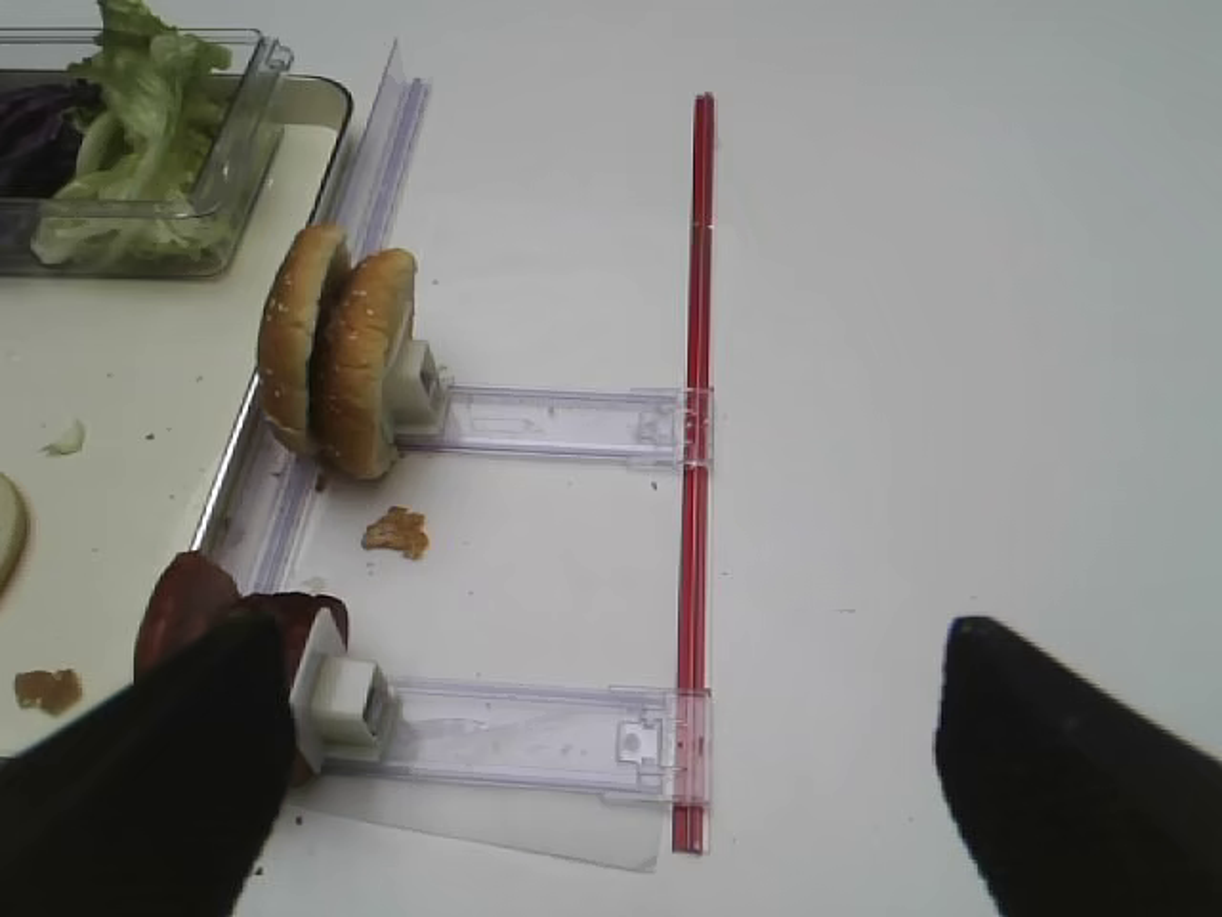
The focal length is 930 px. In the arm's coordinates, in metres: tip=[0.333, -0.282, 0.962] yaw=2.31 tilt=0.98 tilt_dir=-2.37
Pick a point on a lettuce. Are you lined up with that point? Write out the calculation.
Lettuce: pixel (146, 144)
Spot straight below the gripper: below the image
Offset right in the image ≈ -0.232 m
Offset up in the image ≈ 0.328 m
Image right, in the arm's axes = (cos(yaw), sin(yaw)) = (cos(2.31), sin(2.31)) = (-0.674, 0.739)
Image up, in the arm's axes = (-sin(yaw), cos(yaw)) = (-0.739, -0.674)
Move = offset right · image right + offset up · image up = -0.232 · (-0.674, 0.739) + 0.328 · (-0.739, -0.674) = (-0.086, -0.393) m
Target = tip + move = (0.333, -0.282) + (-0.086, -0.393) = (0.247, -0.675) m
Distance to move = √((-0.086)² + (-0.393)²) = 0.402 m
Lined up (within 0.02 m)? 0.402 ≥ 0.02, so no
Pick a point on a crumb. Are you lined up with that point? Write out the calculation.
Crumb: pixel (401, 530)
Spot straight below the gripper: below the image
Offset right in the image ≈ -0.093 m
Offset up in the image ≈ 0.138 m
Image right, in the arm's axes = (cos(yaw), sin(yaw)) = (cos(2.31), sin(2.31)) = (-0.674, 0.739)
Image up, in the arm's axes = (-sin(yaw), cos(yaw)) = (-0.739, -0.674)
Move = offset right · image right + offset up · image up = -0.093 · (-0.674, 0.739) + 0.138 · (-0.739, -0.674) = (-0.039, -0.162) m
Target = tip + move = (0.333, -0.282) + (-0.039, -0.162) = (0.294, -0.444) m
Distance to move = √((-0.039)² + (-0.162)²) = 0.167 m
Lined up (within 0.02 m)? 0.167 ≥ 0.02, so no
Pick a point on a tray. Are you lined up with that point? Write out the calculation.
Tray: pixel (146, 362)
Spot straight below the gripper: below the image
Offset right in the image ≈ -0.220 m
Offset up in the image ≈ 0.225 m
Image right, in the arm's axes = (cos(yaw), sin(yaw)) = (cos(2.31), sin(2.31)) = (-0.674, 0.739)
Image up, in the arm's axes = (-sin(yaw), cos(yaw)) = (-0.739, -0.674)
Move = offset right · image right + offset up · image up = -0.220 · (-0.674, 0.739) + 0.225 · (-0.739, -0.674) = (-0.018, -0.314) m
Target = tip + move = (0.333, -0.282) + (-0.018, -0.314) = (0.315, -0.596) m
Distance to move = √((-0.018)² + (-0.314)²) = 0.315 m
Lined up (within 0.02 m)? 0.315 ≥ 0.02, so no
